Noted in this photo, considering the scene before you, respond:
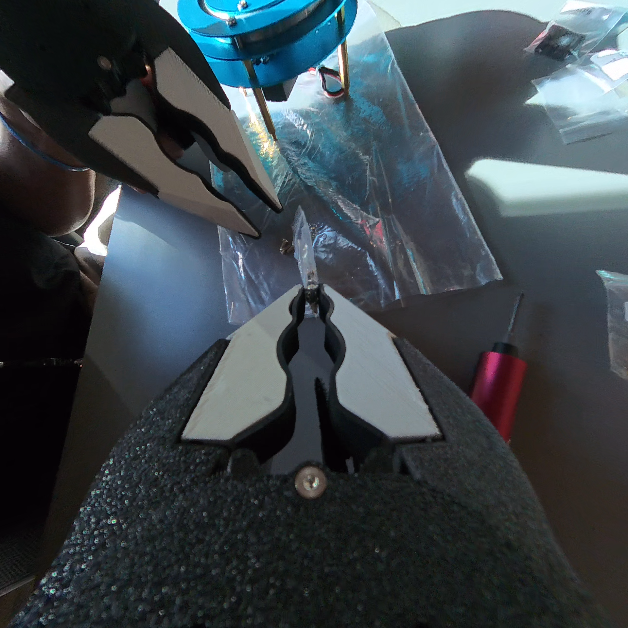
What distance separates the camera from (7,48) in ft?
0.404

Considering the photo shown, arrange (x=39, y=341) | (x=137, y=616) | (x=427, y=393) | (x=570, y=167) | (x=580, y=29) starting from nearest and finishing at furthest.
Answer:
(x=137, y=616), (x=427, y=393), (x=570, y=167), (x=580, y=29), (x=39, y=341)

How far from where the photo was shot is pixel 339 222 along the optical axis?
0.189 meters

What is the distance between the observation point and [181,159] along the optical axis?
24.7cm

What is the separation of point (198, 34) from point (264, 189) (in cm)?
10.0

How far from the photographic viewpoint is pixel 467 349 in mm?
147

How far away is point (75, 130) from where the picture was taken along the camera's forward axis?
0.454 feet

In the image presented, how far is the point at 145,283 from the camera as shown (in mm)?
212

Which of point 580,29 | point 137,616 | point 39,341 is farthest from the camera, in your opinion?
point 39,341

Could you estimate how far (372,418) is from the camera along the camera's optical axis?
6.8 centimetres

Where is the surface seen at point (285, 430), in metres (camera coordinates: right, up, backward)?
(-0.008, -0.033, -0.074)

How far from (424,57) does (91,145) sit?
256 millimetres

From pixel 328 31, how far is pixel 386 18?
12.8 cm

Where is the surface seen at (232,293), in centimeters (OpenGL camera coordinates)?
(-5.9, 1.5, -19.0)

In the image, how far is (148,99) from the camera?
16.4 cm

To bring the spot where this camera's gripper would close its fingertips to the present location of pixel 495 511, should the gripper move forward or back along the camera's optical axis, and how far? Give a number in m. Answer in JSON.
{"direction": "back", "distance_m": 0.101}

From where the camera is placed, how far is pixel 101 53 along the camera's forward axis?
135 millimetres

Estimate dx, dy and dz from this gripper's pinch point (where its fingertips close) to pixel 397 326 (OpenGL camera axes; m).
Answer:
(0.051, -0.023, -0.007)

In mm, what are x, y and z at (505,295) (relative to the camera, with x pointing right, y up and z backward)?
(110, 11, -151)

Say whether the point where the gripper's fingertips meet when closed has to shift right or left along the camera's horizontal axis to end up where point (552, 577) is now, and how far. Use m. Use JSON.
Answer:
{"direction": "right", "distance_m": 0.040}

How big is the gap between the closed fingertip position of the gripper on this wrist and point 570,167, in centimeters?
17.9

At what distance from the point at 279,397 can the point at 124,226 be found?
0.251m

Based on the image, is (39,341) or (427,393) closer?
(427,393)

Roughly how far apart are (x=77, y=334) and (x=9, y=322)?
68 millimetres

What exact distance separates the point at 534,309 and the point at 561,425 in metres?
0.060

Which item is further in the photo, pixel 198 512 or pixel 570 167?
pixel 570 167

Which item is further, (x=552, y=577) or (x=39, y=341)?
(x=39, y=341)
